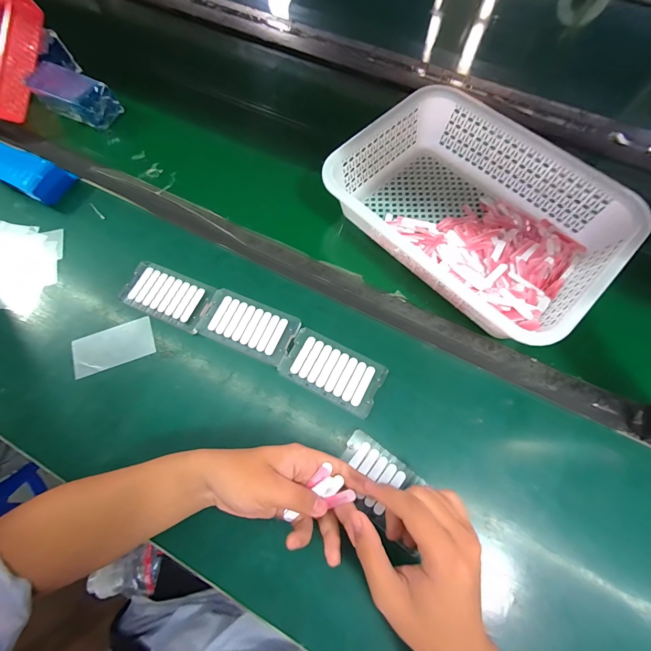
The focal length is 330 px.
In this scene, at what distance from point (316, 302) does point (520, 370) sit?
27.6 cm

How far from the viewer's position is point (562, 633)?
320 millimetres

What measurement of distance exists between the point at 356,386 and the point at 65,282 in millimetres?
432

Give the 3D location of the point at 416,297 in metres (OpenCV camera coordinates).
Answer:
(0.127, -0.039, 0.459)

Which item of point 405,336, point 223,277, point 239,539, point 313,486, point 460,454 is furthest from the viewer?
point 223,277

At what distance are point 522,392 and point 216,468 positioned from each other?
0.364 metres

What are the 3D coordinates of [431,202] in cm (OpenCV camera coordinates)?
(16.7, -19.4, 51.7)

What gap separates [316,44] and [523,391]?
746 millimetres

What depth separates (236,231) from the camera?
0.485m

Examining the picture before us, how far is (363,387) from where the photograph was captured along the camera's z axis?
1.300ft

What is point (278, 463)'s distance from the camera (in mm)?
302

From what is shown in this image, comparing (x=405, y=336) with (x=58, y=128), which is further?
(x=58, y=128)

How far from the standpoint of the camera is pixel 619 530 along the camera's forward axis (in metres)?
0.358

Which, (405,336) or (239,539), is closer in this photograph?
(239,539)

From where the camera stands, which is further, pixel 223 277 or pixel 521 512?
pixel 223 277

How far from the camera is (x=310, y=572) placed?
13.32 inches

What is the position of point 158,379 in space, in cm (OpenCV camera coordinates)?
(-21.1, 6.8, 41.4)

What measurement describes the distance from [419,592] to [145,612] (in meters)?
0.382

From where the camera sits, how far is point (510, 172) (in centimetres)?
49.1

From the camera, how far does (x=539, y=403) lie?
0.399 m

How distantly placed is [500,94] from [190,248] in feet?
2.027

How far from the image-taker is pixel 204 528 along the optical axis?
0.336 metres

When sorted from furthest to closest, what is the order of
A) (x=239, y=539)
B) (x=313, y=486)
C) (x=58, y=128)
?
(x=58, y=128), (x=239, y=539), (x=313, y=486)
